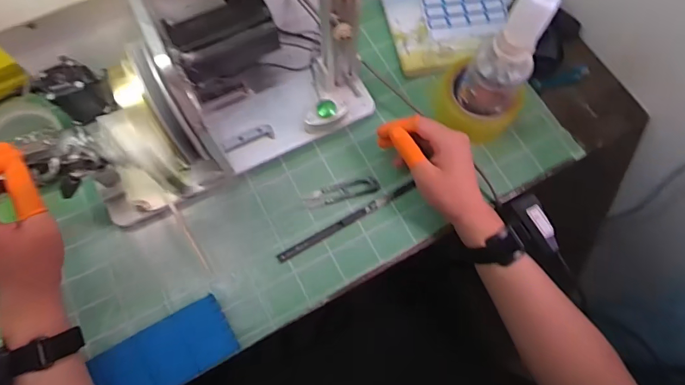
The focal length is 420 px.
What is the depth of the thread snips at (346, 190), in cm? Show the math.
Edge pixels: (303, 202), (378, 181)
Actual span ≈ 9.6 cm
Apparent span = sqrt((378 - 303)^2 + (202 - 181)^2) = 78 px
Distance = focal length * actual span / apparent span = 420 * 9.6 / 78 = 51.7 cm
